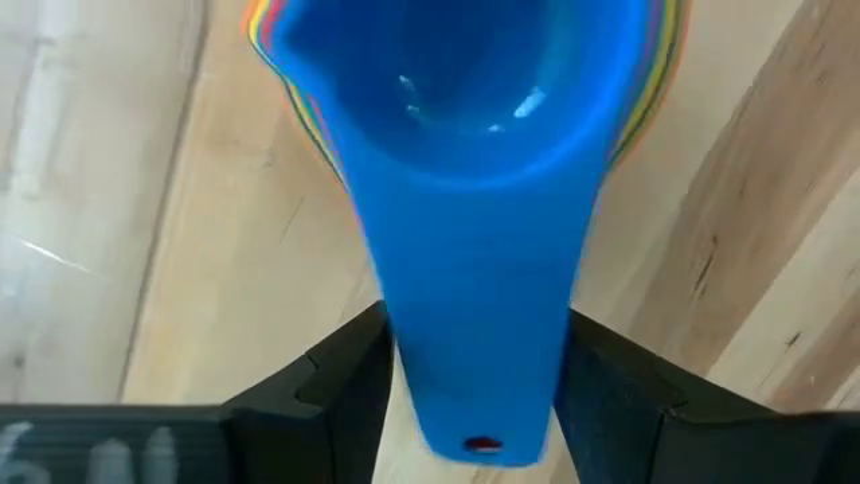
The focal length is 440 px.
<question>What is the two-direction offset between the gripper axis and the blue cup at column 469, row 81, in centimeters? Format: JSON Count left and up as positive.</question>
<answer>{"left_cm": 0.4, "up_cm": 5.6}</answer>
